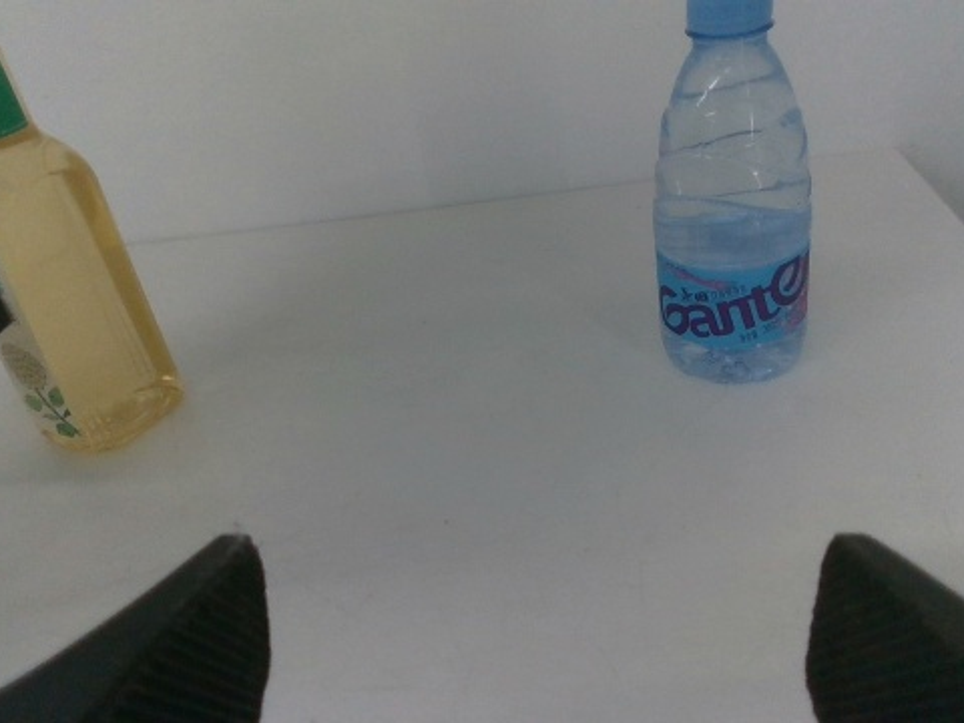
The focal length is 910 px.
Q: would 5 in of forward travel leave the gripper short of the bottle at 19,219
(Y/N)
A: Y
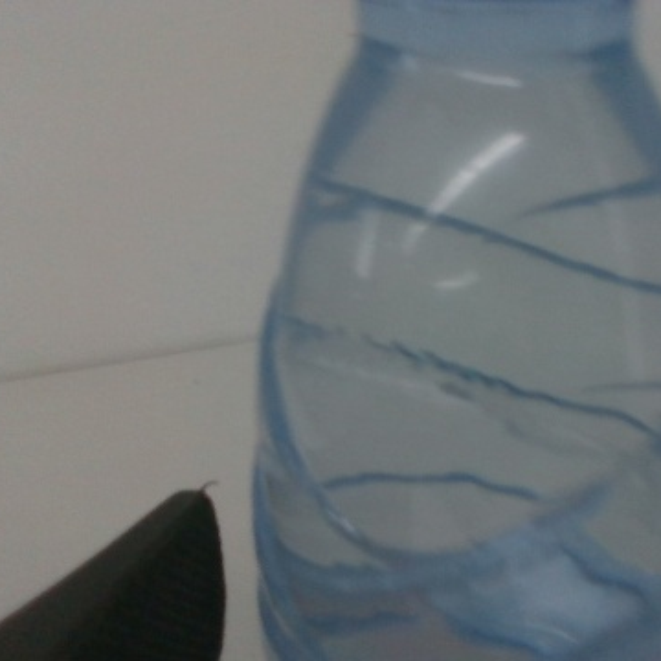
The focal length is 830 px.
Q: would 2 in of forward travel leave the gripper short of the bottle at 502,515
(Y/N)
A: Y
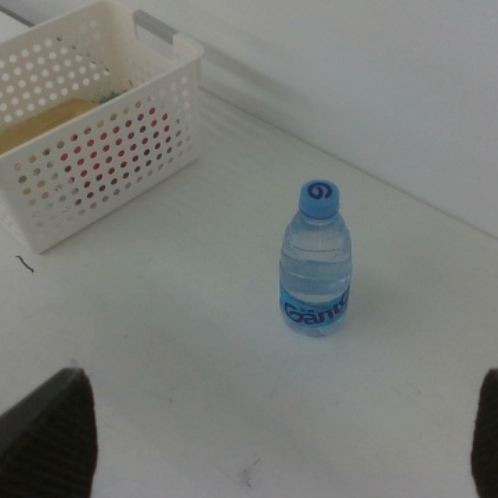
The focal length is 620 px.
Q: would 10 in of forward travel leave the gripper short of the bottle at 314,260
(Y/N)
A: Y
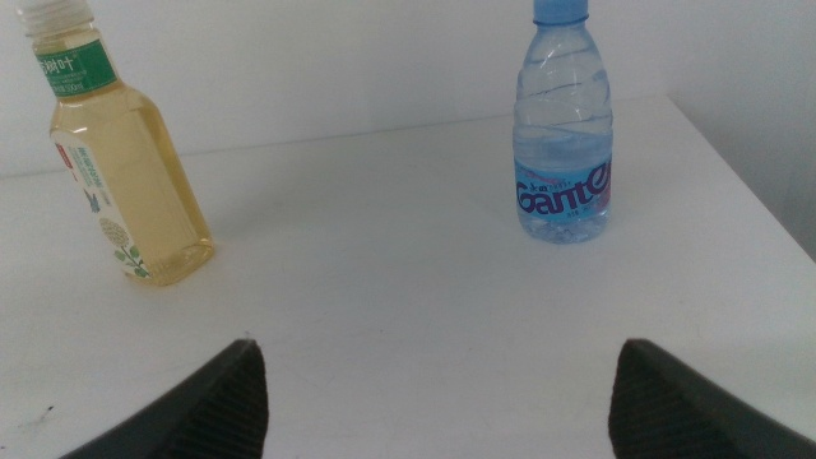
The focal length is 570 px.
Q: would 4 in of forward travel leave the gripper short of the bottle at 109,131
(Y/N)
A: Y
